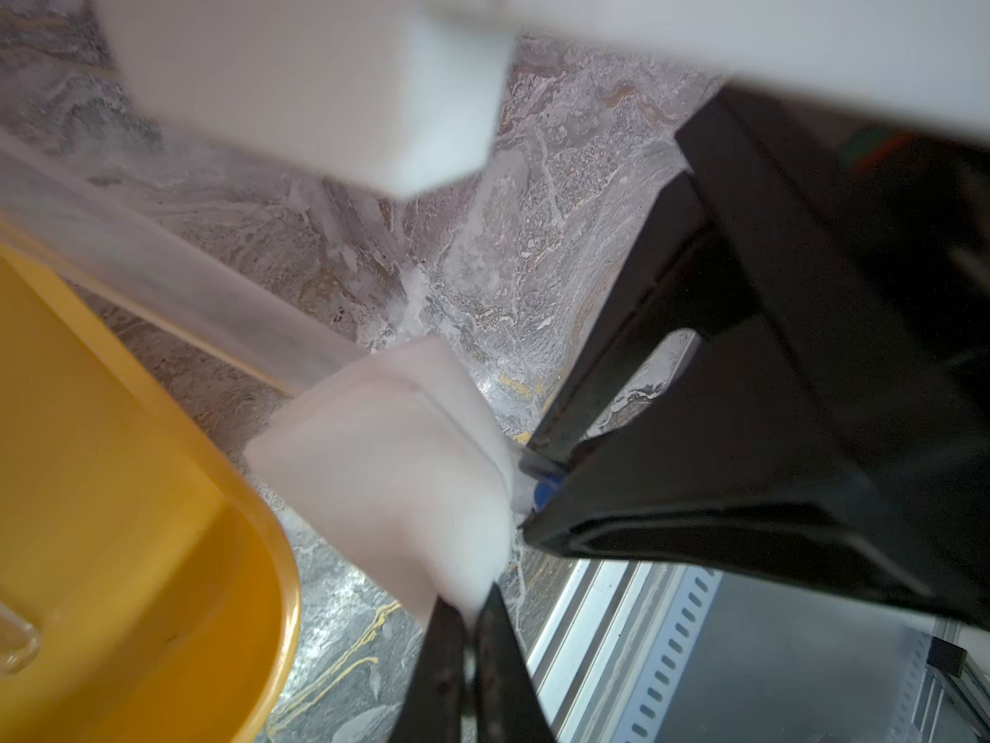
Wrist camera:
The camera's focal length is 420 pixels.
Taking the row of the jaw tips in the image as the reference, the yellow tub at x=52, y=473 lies above it.
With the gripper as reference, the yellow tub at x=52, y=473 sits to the left.
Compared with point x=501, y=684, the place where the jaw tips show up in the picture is higher.
